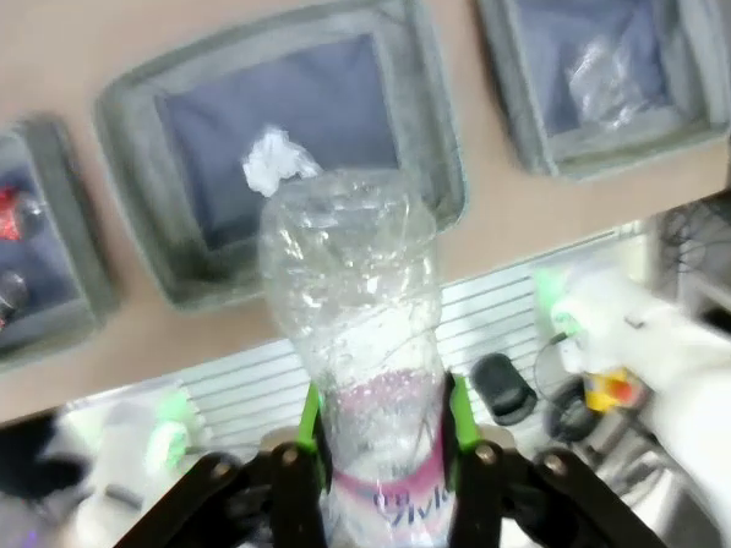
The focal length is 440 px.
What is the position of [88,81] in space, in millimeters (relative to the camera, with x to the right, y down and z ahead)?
(-269, -190, 346)

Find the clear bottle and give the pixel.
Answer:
(355,292)

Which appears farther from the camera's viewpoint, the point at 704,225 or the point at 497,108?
the point at 704,225

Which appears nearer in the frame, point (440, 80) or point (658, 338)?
point (440, 80)

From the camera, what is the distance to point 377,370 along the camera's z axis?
104 millimetres

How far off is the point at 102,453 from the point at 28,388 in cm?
16.8

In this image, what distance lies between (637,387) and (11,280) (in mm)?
976

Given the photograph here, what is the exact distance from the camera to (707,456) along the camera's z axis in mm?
347

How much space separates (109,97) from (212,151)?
0.375 ft

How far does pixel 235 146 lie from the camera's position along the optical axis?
0.39 metres

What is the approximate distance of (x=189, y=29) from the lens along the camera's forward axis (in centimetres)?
35.0

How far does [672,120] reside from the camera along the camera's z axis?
44.5 centimetres

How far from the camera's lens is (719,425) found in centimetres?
35.0

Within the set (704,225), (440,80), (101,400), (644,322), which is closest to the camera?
(440,80)

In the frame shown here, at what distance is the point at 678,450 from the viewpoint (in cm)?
37.9

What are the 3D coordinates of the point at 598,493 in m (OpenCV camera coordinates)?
(0.055, 0.052, 0.086)

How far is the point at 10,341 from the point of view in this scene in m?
0.41

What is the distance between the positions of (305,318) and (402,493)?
0.211 ft
